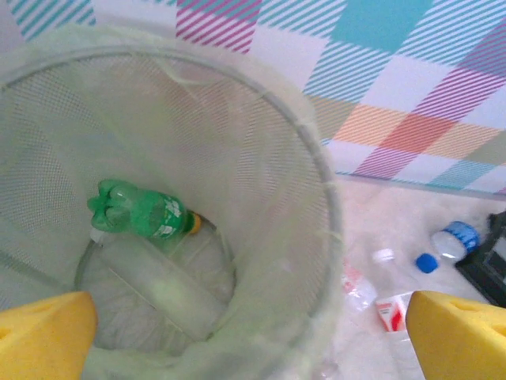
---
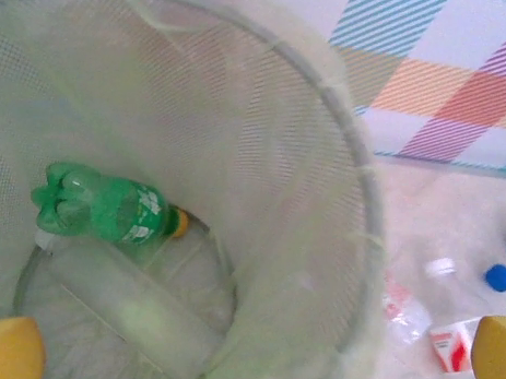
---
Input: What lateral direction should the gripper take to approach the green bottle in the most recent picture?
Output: Left
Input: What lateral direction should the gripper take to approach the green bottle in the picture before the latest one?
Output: Left
